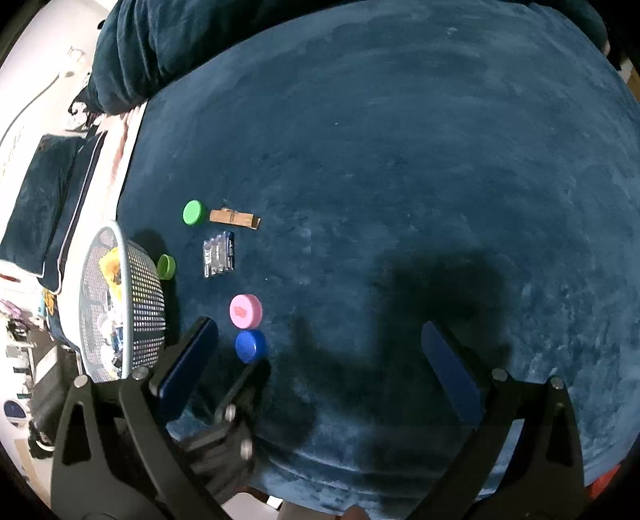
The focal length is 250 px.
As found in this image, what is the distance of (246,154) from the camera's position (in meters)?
0.254

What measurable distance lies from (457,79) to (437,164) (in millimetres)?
117

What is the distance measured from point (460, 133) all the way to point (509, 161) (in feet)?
0.160

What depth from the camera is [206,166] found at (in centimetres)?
28.3

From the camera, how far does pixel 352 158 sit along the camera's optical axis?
20.0cm

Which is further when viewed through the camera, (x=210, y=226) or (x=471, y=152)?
(x=210, y=226)

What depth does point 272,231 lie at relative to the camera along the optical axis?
0.716ft

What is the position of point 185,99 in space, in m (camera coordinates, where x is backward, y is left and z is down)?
(-0.378, 0.268, -0.321)

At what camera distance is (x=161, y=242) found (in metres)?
0.291

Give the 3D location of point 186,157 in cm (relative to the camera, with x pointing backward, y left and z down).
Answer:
(-31.1, 19.5, -14.7)

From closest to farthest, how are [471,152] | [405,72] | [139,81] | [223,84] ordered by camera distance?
[471,152]
[405,72]
[223,84]
[139,81]

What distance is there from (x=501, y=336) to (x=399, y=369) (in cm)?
7.6

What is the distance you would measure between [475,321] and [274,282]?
0.160m

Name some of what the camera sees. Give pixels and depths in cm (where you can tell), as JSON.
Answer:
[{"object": "wooden clothespin", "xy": [234, 219], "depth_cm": 23.1}, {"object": "pink cap", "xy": [245, 311], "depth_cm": 19.8}, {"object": "dark blue blanket", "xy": [400, 159], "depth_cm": 18.3}, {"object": "battery pack", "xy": [218, 255], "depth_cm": 23.7}, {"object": "blue cap", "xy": [250, 346], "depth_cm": 19.0}, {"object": "pale blue mesh basket", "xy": [140, 288]}]

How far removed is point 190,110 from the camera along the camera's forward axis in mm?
350

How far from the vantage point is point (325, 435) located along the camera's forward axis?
15.7 cm

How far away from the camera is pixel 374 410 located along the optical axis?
0.488 feet

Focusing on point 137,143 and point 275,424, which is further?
point 137,143
